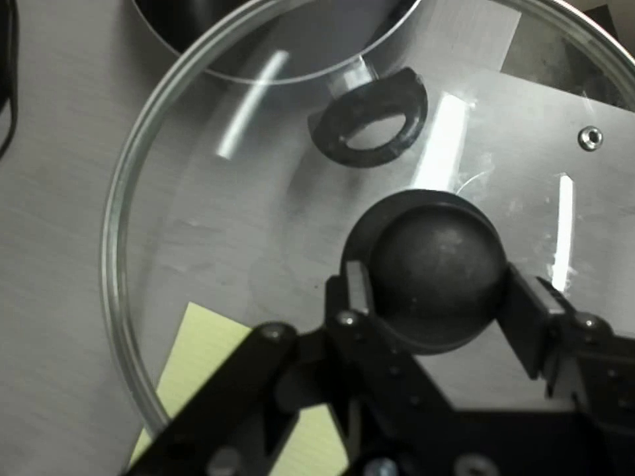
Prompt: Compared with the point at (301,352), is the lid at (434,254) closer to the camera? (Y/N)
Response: N.

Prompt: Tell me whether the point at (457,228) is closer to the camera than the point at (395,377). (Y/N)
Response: N.

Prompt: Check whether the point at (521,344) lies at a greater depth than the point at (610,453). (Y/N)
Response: Y.

